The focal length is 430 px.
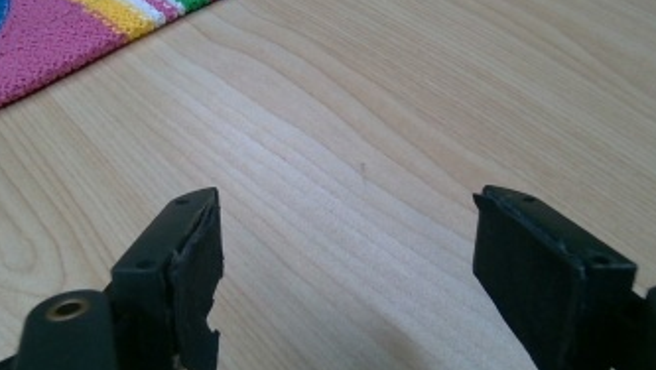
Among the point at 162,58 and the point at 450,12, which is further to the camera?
the point at 450,12

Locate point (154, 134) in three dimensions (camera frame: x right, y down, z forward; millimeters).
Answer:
(-67, -20, 164)

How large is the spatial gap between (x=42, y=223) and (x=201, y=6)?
0.126 m

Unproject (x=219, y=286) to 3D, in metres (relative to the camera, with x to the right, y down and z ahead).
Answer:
(-0.034, 0.032, 0.134)

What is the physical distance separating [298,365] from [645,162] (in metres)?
0.155

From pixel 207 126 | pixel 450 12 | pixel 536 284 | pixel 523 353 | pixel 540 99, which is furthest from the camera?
pixel 450 12

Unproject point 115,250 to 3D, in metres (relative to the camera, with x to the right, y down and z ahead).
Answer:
(-0.070, 0.022, 0.138)

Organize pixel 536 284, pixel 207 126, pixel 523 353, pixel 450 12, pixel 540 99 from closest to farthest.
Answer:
pixel 536 284
pixel 523 353
pixel 207 126
pixel 540 99
pixel 450 12

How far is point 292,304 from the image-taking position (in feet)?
0.435

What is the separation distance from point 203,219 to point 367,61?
0.134 m

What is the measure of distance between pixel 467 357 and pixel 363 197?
61 millimetres

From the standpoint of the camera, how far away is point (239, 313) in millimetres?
130

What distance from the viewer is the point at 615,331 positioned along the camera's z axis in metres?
0.068

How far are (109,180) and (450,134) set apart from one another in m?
0.131

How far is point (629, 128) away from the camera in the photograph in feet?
0.597

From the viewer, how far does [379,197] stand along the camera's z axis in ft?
0.510

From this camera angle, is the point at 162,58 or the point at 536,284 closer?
the point at 536,284

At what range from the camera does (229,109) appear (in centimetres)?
17.3

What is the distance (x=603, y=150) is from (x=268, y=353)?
151mm

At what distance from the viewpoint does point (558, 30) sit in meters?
0.215

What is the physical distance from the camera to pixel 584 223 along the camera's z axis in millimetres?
155

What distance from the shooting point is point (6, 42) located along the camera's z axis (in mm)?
176

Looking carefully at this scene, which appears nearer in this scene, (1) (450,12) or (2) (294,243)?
(2) (294,243)
